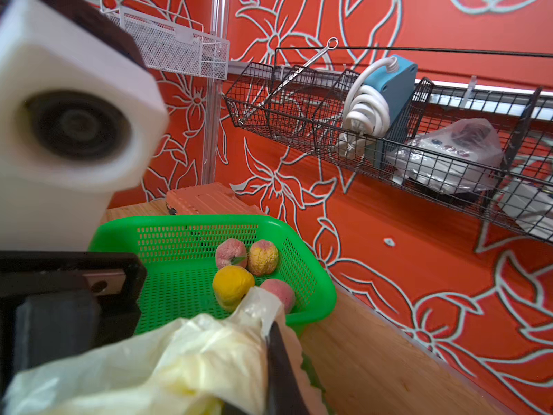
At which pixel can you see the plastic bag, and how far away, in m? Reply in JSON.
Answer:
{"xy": [172, 367], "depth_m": 0.069}

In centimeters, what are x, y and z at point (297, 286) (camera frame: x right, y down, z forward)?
(3.8, 14.0, 45.2)

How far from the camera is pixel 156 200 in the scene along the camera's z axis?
0.765m

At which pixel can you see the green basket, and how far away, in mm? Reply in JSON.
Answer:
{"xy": [190, 237], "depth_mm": 476}

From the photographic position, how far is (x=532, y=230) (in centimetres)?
24.9

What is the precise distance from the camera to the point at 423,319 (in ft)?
1.504

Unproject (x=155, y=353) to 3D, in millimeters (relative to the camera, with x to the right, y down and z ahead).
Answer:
(-41, 45, 76)

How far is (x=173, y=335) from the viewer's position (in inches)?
3.20

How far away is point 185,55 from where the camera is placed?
0.515 meters

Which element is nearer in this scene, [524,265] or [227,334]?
[227,334]

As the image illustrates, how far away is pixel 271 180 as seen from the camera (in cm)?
66.9

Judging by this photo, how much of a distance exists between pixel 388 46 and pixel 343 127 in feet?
0.721

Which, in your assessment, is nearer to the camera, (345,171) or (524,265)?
(524,265)

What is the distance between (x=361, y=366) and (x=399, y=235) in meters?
0.227

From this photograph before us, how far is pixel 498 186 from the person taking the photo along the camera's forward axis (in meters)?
0.242

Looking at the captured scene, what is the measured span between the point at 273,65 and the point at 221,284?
46.4cm

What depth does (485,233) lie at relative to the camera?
378 mm

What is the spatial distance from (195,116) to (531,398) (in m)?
0.931

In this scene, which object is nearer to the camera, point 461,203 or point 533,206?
point 533,206
